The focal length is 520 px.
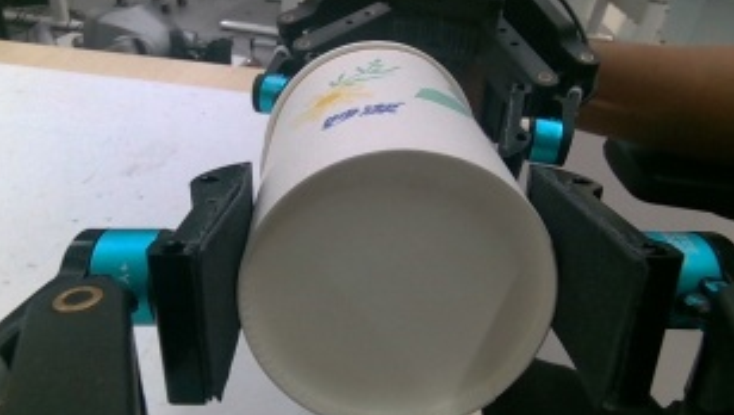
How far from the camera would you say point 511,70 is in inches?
7.70

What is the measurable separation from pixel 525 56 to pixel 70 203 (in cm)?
28.3

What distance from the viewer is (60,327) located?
6.0 cm

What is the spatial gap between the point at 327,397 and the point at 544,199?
2.18 inches

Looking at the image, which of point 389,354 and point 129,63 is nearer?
point 389,354

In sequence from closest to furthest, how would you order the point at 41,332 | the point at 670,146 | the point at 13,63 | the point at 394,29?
the point at 41,332
the point at 394,29
the point at 670,146
the point at 13,63

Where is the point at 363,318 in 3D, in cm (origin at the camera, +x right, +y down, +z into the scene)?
(-0.1, 1.9, 8.8)

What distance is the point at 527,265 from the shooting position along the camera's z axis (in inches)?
3.37

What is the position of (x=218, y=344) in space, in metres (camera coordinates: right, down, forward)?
(-0.024, 0.022, 0.081)

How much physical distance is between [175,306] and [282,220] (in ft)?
0.07

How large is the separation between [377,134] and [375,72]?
41 millimetres

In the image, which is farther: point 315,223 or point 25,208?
point 25,208

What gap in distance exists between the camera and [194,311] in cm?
7.4

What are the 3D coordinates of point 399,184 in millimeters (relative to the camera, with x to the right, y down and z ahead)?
(5, -4, 81)

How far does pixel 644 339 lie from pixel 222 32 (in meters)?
2.80

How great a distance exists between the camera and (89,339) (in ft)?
0.19

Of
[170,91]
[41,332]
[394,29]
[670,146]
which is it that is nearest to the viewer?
[41,332]

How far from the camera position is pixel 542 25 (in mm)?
209

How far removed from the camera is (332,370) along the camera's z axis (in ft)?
0.30

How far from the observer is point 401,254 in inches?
3.33

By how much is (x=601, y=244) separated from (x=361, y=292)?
39 millimetres

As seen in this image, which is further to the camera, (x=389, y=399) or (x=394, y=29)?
(x=394, y=29)

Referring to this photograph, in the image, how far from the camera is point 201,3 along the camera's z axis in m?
3.04
